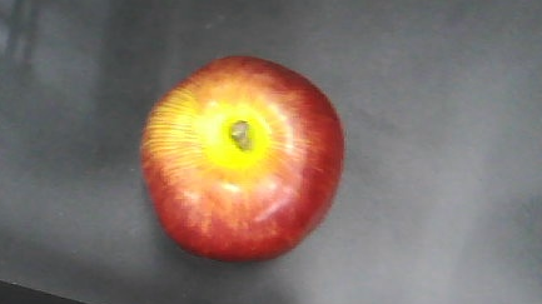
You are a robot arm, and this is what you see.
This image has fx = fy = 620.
Prompt: Find the true width of the bright red apple near x=243, y=143.
[A] 46 mm
[B] 73 mm
Response: B

